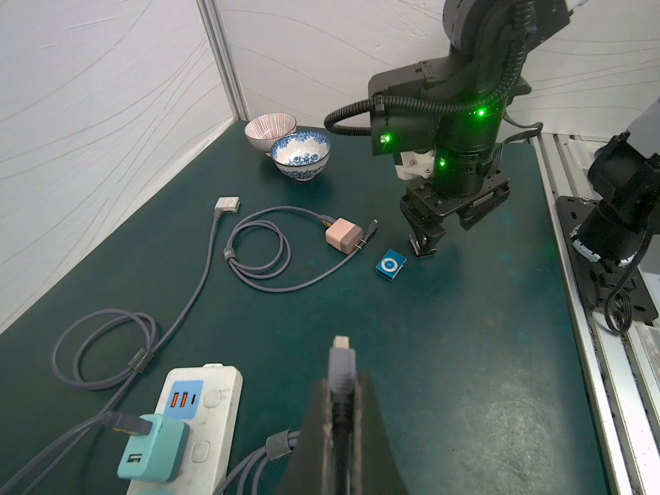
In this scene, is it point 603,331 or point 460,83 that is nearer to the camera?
point 460,83

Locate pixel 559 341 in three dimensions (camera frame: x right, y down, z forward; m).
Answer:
(0.263, 0.101, 0.321)

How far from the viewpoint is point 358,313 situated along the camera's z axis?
36.5cm

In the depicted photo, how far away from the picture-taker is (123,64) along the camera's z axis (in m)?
0.49

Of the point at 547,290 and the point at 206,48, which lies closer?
the point at 547,290

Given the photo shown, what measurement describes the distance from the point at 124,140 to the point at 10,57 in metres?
0.17

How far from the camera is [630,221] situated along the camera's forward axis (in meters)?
0.31

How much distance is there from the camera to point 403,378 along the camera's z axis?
1.022 feet

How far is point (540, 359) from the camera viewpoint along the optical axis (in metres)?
0.31

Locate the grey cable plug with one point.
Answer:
(341, 357)

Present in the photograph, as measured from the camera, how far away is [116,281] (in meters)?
0.43

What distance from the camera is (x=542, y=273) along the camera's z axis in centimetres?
37.7

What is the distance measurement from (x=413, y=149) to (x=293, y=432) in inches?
11.22

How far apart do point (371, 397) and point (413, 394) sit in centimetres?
25.2

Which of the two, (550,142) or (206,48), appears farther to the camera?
(206,48)

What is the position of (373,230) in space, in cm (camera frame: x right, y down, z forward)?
(7.1, -2.6, 44.9)

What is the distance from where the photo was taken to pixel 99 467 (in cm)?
28.6

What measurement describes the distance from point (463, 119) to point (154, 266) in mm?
472
